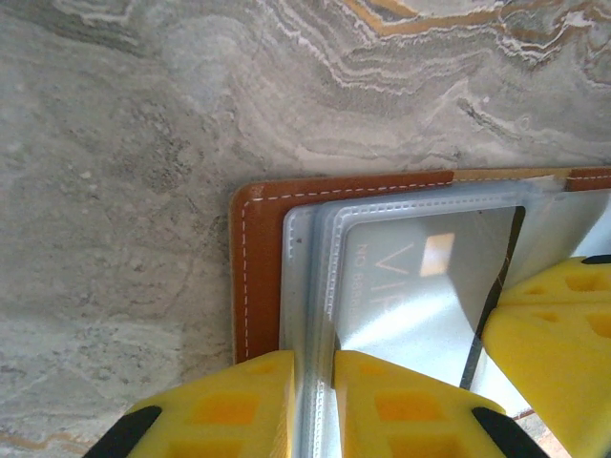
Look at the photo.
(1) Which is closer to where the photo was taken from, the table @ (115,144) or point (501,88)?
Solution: The table @ (115,144)
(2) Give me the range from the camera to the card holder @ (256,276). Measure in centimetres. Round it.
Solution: Approximately 8 cm
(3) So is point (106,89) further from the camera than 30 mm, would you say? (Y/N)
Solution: Y
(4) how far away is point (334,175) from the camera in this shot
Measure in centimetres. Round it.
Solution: Approximately 9 cm
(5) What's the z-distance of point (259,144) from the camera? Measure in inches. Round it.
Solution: Approximately 3 in
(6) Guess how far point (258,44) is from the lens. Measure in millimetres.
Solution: Approximately 69 mm
